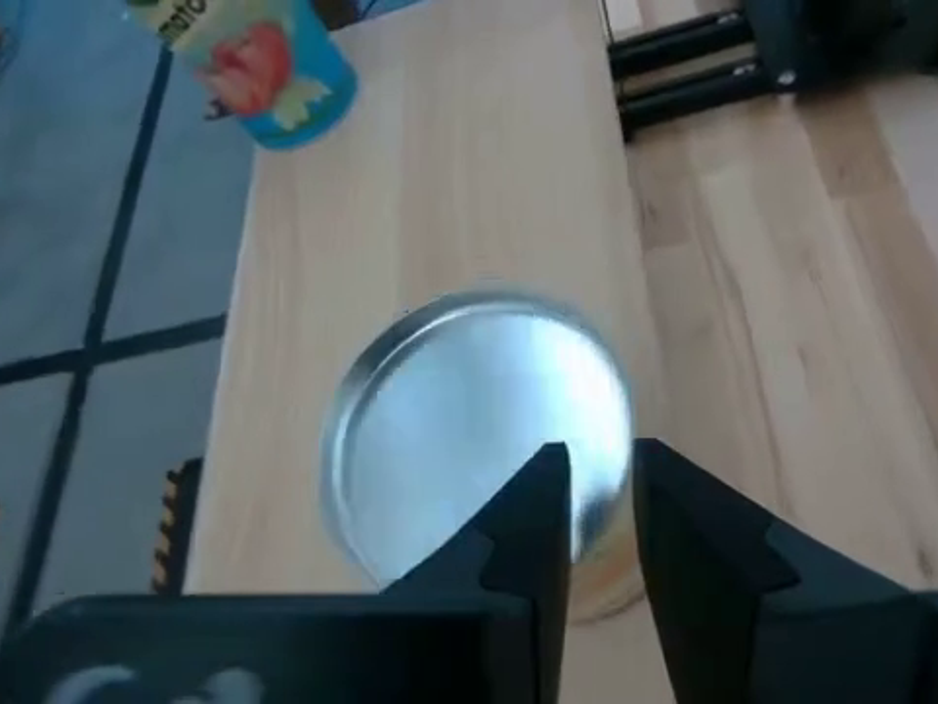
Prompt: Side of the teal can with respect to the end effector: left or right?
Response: left

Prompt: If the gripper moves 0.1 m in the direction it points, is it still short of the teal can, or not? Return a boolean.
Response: true

